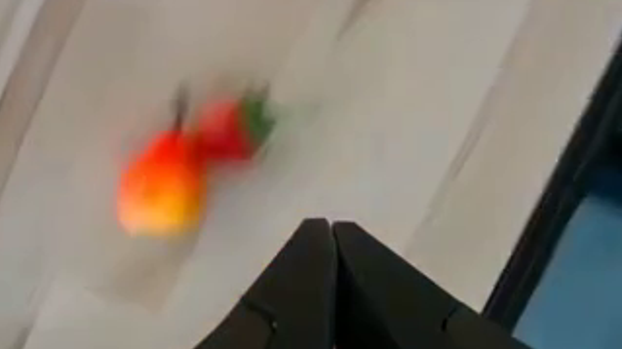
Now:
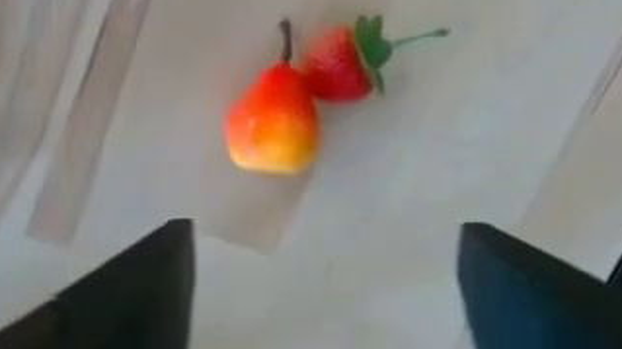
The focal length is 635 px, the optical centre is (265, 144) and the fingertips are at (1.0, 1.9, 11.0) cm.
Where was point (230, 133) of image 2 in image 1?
[121, 194]
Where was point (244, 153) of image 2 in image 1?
[133, 214]
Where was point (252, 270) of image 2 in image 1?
[139, 327]
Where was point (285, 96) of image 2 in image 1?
[174, 162]
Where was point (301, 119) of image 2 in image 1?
[188, 184]
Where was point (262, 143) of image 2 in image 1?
[150, 205]
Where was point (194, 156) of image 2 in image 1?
[88, 214]
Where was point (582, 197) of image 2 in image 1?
[449, 250]
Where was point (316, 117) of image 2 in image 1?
[203, 182]
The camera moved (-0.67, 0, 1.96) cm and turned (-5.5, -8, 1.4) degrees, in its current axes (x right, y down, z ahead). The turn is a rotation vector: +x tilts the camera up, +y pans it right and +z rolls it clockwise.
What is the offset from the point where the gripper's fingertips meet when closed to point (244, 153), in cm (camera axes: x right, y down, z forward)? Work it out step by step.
In image 1: (133, 214)
Lens distortion: small, but the point shifts too little to triangulate reliably
Depth by eye ~ 20.3 cm
Right of the camera = (x - centre x) * depth / focal length = (244 - 265) * 20.3 / 635 = -0.7 cm
Down from the camera = (y - centre y) * depth / focal length = (153 - 144) * 20.3 / 635 = 0.3 cm
Offset = (right, down, depth) - fingertips = (-0.7, 0.3, 20.3) - (1.0, 1.9, 11.0) = (-1.7, -1.6, 9.3) cm
Between the fingers? no
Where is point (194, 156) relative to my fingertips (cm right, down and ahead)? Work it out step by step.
In image 1: (88, 214)
Lens distortion: small
With the camera's turn undone = (88, 214) rotated by (5.5, 8, -1.4) degrees = (182, 155)
Disparity in x = 182 - 194 = -12 px
Pixels from centre = 182 - 265 = -83 px
Depth = (focal length * move right - pixels from centre * move ahead) / disparity = (635 * (-0.67) - (-83) * 1.96) / (-12) = (-425.45 - (-162.68)) / (-12) = -262.77 / (-12) = 21.9 cm
Right of the camera = (x - centre x) * depth / focal length = (194 - 265) * 21.9 / 635 = -2.4 cm
Down from the camera = (y - centre y) * depth / focal length = (156 - 144) * 21.9 / 635 = 0.4 cm
Offset = (right, down, depth) - fingertips = (-2.4, 0.4, 21.9) - (1.0, 1.9, 11.0) = (-3.4, -1.5, 10.9) cm
Between the fingers? no
